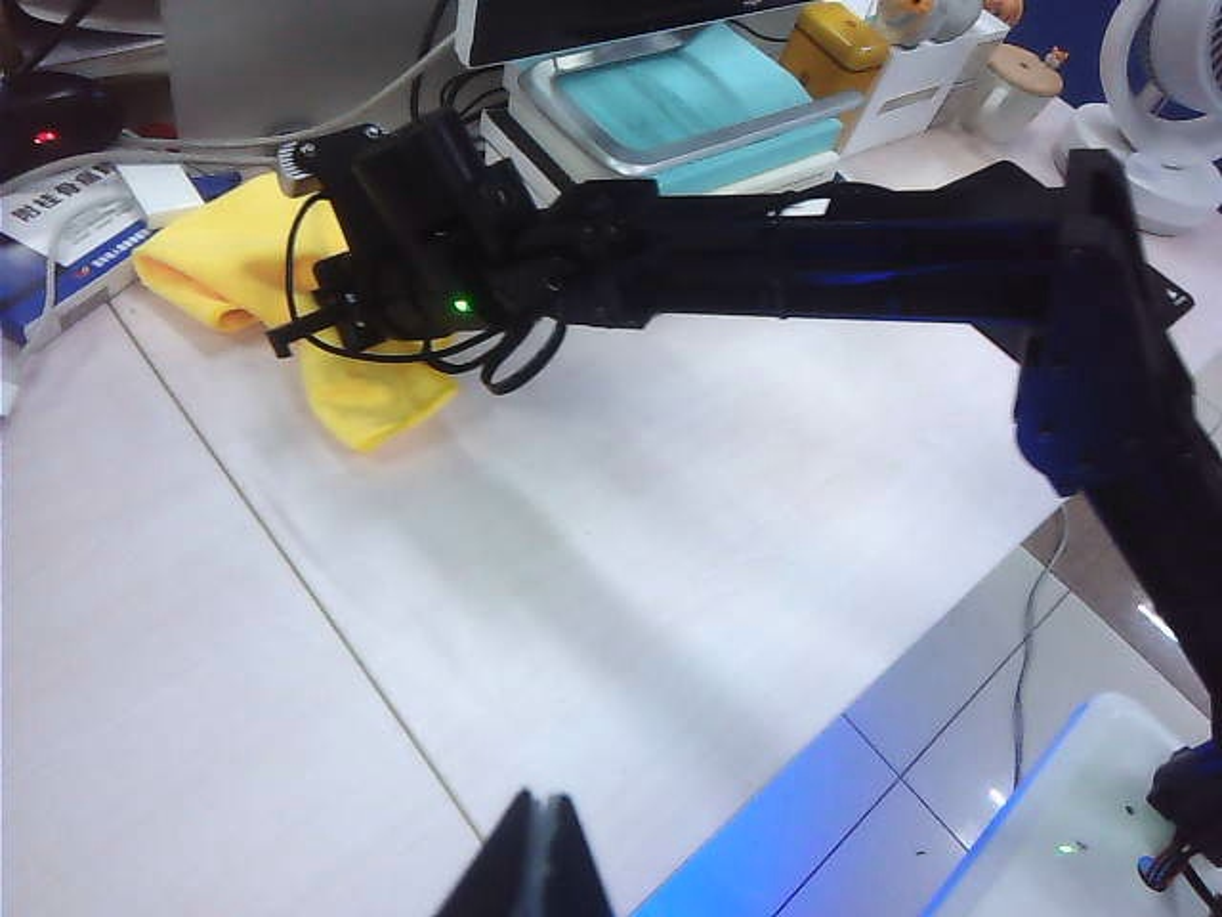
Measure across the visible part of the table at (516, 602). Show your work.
Real size ≈ 57.1 cm
Edge pixels: (14, 602), (955, 602)
Apparent size = 955 - 14 = 941 px
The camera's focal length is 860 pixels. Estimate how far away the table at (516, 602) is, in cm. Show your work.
Distance = focal length × real size / apparent size = 860 × 57.1 / 941 = 52.2 cm
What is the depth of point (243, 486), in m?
0.522
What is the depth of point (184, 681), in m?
0.446
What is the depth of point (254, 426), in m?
0.549
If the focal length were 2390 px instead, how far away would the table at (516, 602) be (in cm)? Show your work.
Distance = focal length × real size / apparent size = 2390 × 57.1 / 941 = 145.0 cm
